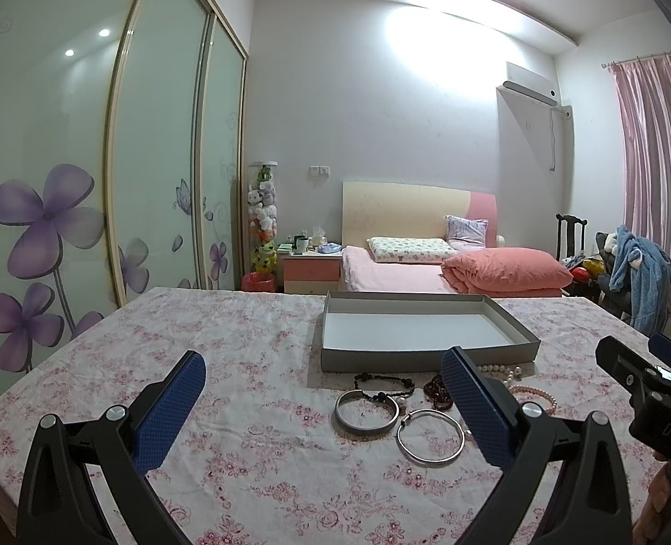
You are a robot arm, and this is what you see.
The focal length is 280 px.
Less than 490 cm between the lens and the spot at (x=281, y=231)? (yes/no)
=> Yes.
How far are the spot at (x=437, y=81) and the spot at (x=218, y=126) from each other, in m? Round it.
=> About 2.03 m, straight-line.
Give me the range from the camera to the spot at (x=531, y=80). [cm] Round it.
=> Its depth is about 197 cm.
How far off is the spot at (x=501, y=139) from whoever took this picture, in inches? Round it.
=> Around 90 in.
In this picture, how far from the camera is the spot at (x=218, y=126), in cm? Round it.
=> I'd say 170 cm.
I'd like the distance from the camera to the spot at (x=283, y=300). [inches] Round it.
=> Approximately 23 in.
